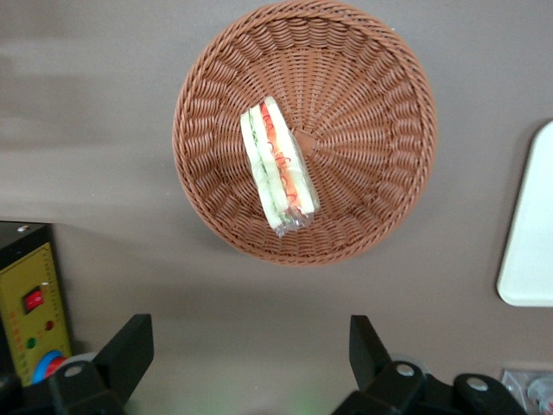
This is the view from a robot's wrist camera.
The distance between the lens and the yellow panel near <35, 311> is 44.3 centimeters.
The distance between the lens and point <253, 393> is 56.5 centimeters.
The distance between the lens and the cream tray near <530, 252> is 46.4 centimeters.
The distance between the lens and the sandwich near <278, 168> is 33.8 centimeters.
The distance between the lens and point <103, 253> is 48.5 centimeters.
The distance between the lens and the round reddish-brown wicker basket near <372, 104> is 39.4 centimeters.
